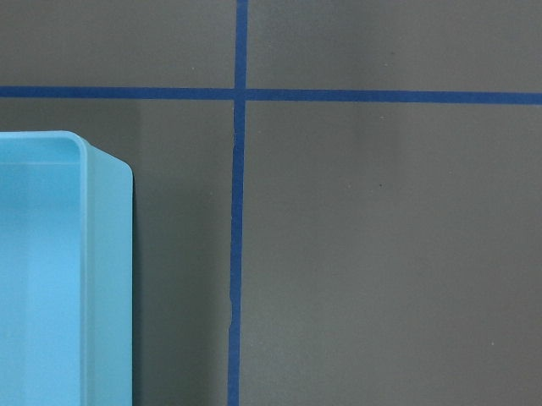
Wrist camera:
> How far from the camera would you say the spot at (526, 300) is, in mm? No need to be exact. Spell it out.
three hundred fifty-seven millimetres
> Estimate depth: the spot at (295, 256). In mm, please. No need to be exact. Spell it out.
three hundred fifty-eight millimetres
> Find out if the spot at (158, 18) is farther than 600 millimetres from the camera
nope
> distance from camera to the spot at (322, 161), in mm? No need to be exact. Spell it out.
three hundred fifty-eight millimetres
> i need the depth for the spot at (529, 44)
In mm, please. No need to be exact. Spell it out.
three hundred fifty-six millimetres
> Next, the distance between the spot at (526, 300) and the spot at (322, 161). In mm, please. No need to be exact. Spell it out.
two hundred twenty-seven millimetres
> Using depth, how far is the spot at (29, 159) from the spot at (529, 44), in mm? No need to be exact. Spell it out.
four hundred sixty-five millimetres
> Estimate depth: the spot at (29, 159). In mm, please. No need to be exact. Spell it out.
three hundred forty-seven millimetres
